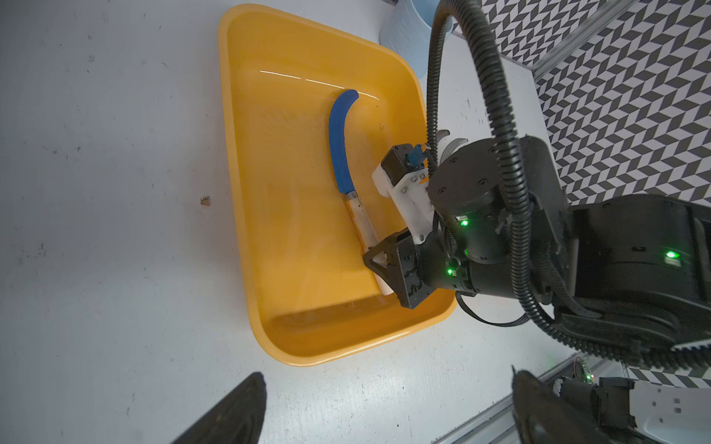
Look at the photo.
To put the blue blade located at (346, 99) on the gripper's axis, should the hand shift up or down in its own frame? up
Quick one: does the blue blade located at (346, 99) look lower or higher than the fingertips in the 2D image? higher
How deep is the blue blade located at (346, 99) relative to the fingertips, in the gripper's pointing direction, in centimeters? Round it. 34 centimeters
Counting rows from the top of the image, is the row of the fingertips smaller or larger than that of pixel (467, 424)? smaller
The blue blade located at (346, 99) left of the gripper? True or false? true
